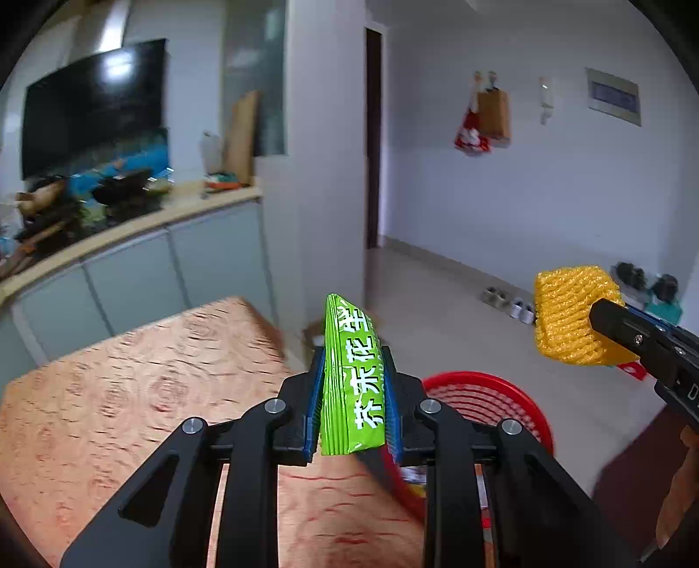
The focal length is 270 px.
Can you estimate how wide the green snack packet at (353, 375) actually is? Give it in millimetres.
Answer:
Around 21 millimetres, I'd say.
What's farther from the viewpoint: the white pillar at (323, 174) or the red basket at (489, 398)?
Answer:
The farther one is the white pillar.
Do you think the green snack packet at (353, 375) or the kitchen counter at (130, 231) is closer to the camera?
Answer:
Looks like the green snack packet.
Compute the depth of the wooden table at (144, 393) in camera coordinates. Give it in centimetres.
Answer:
Roughly 26.2 centimetres from the viewpoint.
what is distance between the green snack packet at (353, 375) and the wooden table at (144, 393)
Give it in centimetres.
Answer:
Estimated: 34.0 centimetres.
